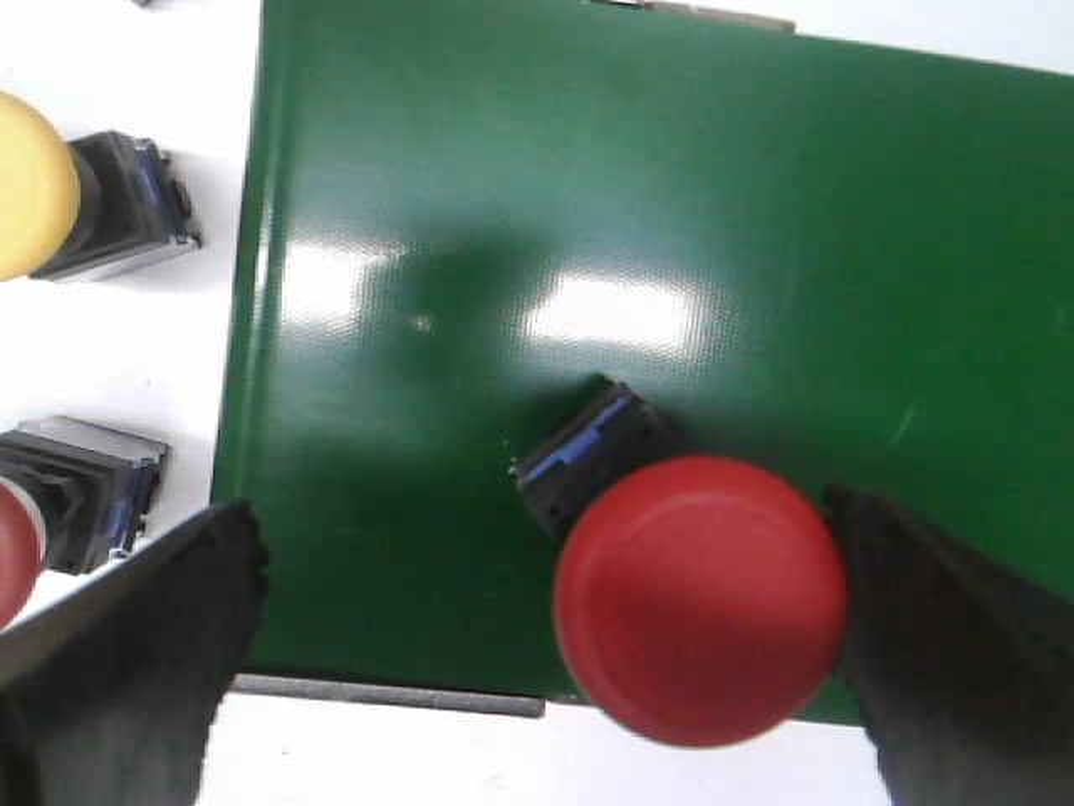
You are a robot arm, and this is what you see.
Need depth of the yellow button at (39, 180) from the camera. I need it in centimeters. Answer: 16.2 cm
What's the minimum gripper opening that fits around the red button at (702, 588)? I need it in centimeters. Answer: 3.8 cm
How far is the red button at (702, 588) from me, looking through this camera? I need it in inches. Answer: 4.3 in
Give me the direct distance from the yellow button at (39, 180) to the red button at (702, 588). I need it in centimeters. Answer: 14.6 cm
